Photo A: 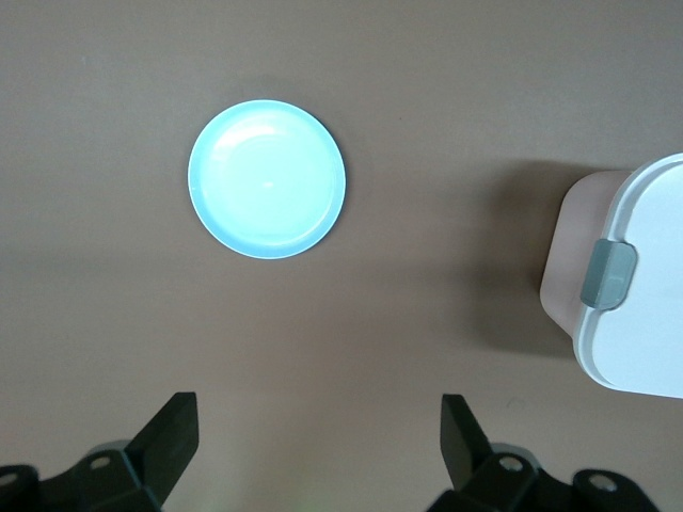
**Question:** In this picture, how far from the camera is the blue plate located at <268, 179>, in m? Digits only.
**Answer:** 0.499

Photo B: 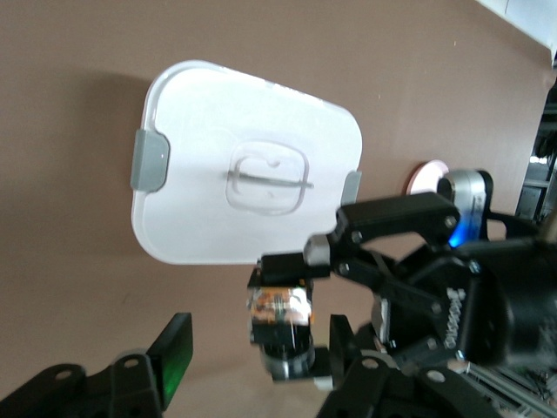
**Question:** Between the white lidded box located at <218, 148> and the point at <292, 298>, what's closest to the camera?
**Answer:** point at <292, 298>

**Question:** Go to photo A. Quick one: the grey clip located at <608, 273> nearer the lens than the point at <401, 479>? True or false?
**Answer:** true

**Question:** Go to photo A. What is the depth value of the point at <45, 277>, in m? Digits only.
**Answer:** 0.530

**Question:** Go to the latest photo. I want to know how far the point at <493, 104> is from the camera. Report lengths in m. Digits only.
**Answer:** 1.000

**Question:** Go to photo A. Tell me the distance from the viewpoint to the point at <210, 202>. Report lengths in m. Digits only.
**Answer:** 0.502

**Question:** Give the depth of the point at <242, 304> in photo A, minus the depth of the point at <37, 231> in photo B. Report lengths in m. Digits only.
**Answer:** 0.093

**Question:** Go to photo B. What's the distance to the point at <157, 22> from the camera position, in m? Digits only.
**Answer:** 0.470

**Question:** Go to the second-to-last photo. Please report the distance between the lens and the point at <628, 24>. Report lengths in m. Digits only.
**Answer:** 0.468

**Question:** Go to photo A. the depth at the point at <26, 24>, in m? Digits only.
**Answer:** 0.456

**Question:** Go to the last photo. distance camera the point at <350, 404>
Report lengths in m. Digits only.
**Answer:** 0.086

